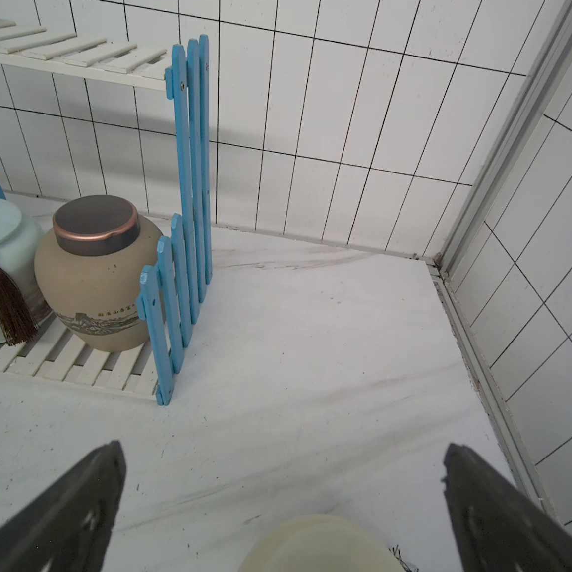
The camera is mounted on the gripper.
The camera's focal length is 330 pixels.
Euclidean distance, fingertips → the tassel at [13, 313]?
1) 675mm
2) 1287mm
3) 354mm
3) 354mm
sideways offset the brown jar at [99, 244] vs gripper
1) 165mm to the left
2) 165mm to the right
1) 165mm to the left
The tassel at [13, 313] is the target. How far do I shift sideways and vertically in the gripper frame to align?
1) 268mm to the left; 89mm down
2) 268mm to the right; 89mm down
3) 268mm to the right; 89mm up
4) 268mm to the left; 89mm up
1) 268mm to the left; 89mm down
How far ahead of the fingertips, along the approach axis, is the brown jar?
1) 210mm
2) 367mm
1) 210mm
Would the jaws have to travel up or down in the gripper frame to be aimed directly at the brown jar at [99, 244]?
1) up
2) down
2) down
